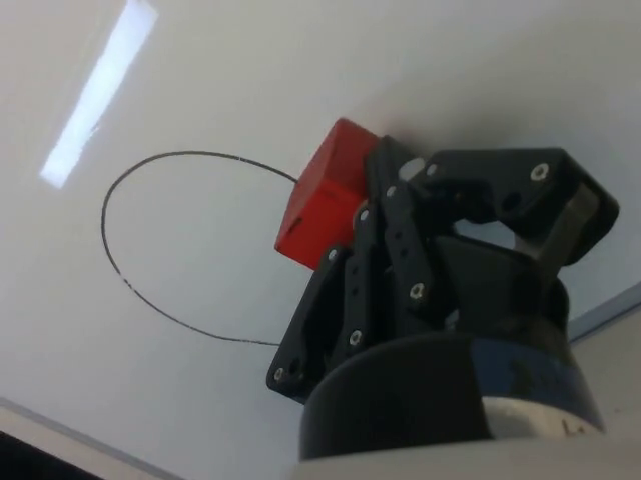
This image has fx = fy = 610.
<question>What depth does the camera see the circle at pixel (179,246) at? Use millimetres. Number only.</question>
<answer>364</answer>
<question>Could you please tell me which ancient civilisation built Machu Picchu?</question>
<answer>Machu Picchu was built by the Inca civilisation in the 15th century.</answer>
<question>Is the camera more than 700 millimetres away from the surface at (215,83)?</question>
<answer>Nope.</answer>
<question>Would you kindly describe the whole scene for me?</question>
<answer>A black robotic gripper is positioned at a red block over a smooth, pale surface. A thin, dark curved line is drawn on the surface, forming a rounded loop that is partly hidden by the block and gripper.</answer>
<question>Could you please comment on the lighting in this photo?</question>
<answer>The scene is fairly well lit, with a bright streak of reflected light on the pale surface at the upper left.</answer>
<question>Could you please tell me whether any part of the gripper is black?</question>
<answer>Yes, it is mostly black.</answer>
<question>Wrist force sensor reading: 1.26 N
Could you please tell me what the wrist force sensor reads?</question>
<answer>It reads 1.26 N.</answer>
